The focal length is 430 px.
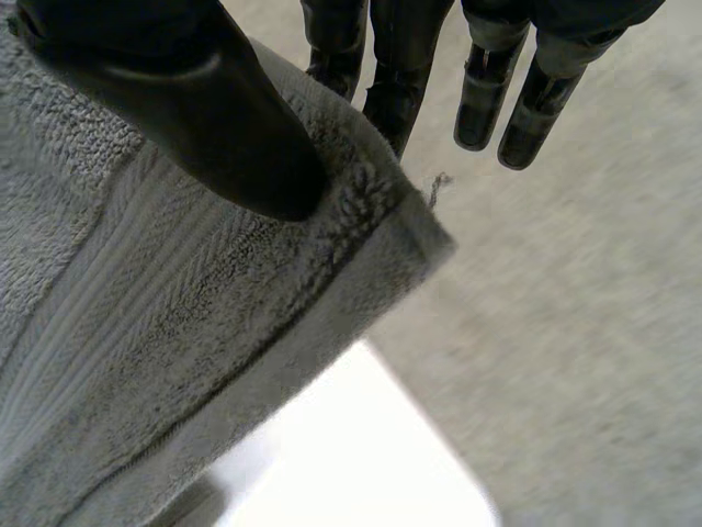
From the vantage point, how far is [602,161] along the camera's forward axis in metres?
0.59

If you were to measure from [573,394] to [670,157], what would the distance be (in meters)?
0.35

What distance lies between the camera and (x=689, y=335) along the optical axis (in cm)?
56.5

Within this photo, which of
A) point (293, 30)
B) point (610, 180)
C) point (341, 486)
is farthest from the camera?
point (293, 30)

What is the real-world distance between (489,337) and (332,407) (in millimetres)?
268

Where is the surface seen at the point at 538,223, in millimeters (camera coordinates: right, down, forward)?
(276, -53, 624)

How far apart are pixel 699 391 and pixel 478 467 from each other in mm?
321

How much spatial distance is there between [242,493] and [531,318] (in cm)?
45.7

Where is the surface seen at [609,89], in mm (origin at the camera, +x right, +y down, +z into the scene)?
(354, -230, 578)

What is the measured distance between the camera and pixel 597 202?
594mm

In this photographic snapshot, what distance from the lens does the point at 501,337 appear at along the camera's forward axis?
654 millimetres

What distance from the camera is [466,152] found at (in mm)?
653

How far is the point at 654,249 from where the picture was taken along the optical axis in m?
0.57

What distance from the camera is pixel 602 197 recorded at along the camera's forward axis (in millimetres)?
590

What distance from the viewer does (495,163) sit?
2.096ft

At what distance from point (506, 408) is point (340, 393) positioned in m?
0.27

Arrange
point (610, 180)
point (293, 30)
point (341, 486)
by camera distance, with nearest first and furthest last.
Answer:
1. point (341, 486)
2. point (610, 180)
3. point (293, 30)

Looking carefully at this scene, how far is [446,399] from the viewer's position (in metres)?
0.69

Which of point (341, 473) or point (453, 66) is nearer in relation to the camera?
point (341, 473)

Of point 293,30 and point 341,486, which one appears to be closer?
point 341,486

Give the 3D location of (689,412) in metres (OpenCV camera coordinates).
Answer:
(0.456, 0.203, 0.571)

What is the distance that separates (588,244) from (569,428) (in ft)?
0.89
